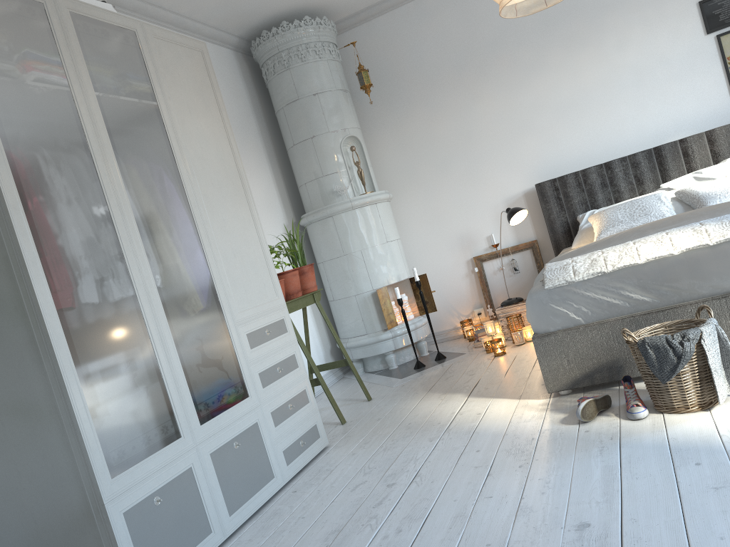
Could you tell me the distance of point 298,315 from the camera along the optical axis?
487cm

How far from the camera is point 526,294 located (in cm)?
512

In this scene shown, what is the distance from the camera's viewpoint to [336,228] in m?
4.79

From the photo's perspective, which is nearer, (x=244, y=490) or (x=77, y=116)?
(x=244, y=490)

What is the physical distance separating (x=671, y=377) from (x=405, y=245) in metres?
3.30

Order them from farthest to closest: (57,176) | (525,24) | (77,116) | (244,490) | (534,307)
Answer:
(525,24)
(77,116)
(57,176)
(534,307)
(244,490)

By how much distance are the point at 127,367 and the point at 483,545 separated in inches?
87.7

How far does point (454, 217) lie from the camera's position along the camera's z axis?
17.2 ft

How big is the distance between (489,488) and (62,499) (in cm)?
143

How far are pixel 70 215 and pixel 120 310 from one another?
613 millimetres

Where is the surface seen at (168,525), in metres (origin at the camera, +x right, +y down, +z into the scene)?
(-0.69, 0.84, 2.21)

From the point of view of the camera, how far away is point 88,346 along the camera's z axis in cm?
334

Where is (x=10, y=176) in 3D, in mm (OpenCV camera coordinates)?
(-1109, -340, 1976)

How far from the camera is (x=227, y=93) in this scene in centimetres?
475

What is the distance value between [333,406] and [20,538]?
1.82m

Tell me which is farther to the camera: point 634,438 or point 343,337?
point 343,337

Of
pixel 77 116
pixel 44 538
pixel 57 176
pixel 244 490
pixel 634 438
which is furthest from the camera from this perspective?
pixel 77 116

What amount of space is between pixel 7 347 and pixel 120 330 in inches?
51.4

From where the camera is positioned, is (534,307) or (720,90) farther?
(720,90)

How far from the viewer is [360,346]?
4.84m

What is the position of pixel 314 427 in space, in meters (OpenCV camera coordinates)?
(-0.26, 0.73, 3.23)

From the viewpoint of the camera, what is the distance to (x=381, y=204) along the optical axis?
489 centimetres

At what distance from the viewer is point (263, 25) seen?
487 cm
